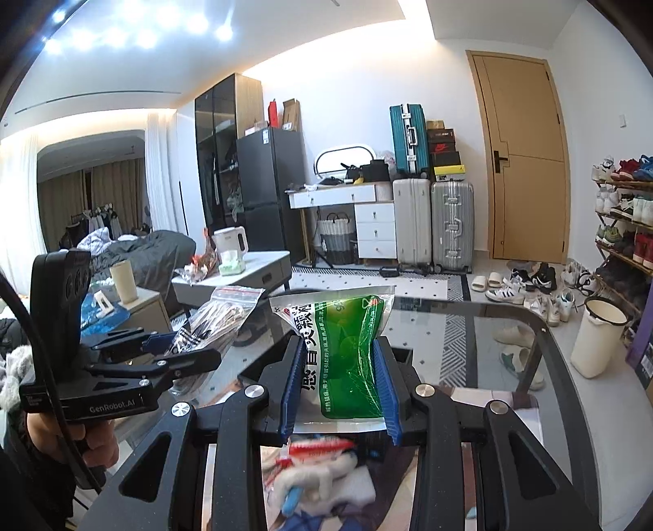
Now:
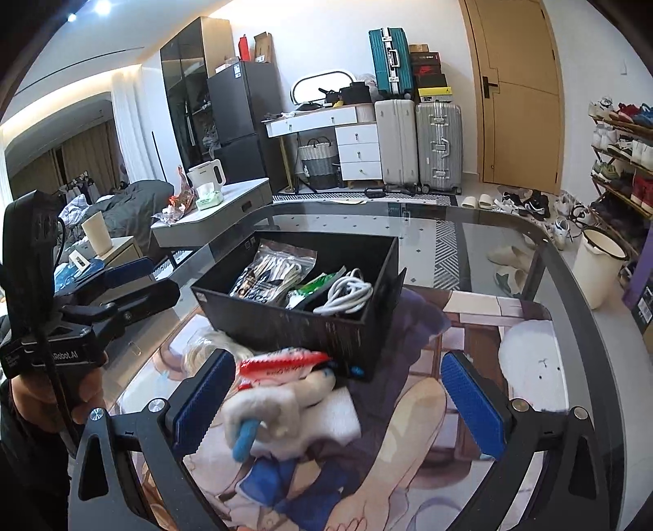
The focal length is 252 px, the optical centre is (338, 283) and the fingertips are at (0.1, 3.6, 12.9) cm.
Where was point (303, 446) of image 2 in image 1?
[330, 506]
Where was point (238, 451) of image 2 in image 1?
[287, 508]
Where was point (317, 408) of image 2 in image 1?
[343, 480]
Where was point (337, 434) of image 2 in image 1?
[357, 499]
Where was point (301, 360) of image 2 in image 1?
[334, 446]
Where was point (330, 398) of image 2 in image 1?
[353, 473]
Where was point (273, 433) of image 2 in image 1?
[310, 497]
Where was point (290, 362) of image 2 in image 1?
[326, 448]
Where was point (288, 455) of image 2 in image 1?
[317, 513]
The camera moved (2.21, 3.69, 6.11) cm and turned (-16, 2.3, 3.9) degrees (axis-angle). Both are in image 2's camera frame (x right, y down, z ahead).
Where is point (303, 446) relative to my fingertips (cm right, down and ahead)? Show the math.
In image 1: (330, 506)
Lens distortion: too large to triangulate
Depth by eye ≈ 14.8 cm
Right of the camera ≈ -2.5 cm
Down from the camera ≈ 11.4 cm
Offset = (right, down, depth) − fingertips = (-2.5, 11.4, 14.8) − (0.1, 3.6, 12.9) = (-2.6, 7.8, 1.9) cm
Would closing now pinch that exact spot? no
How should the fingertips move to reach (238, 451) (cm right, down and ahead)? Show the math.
In image 1: (287, 508)
Lens distortion: too large to triangulate
Depth by eye ≈ 11.2 cm
Right of the camera ≈ -5.8 cm
Down from the camera ≈ 9.6 cm
Offset = (right, down, depth) − fingertips = (-5.8, 9.6, 11.2) − (0.1, 3.6, 12.9) = (-5.9, 6.0, -1.7) cm
Would closing now pinch that exact spot? no
